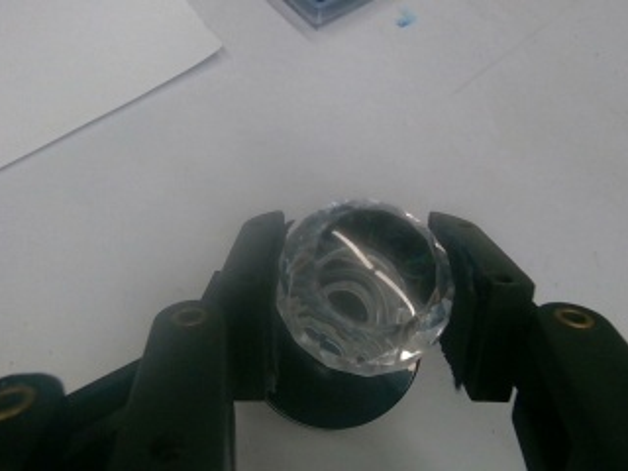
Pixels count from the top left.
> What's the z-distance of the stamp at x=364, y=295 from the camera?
Approximately 3.5 inches.
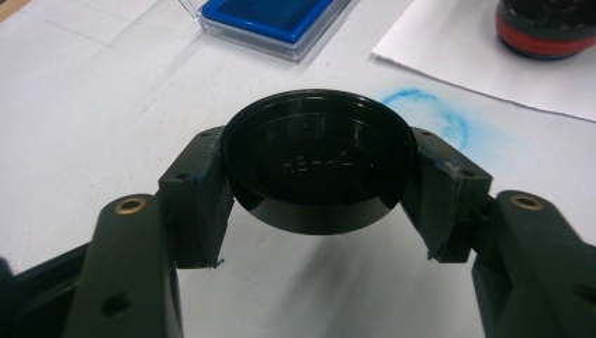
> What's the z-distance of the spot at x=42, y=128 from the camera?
Approximately 8.2 inches.
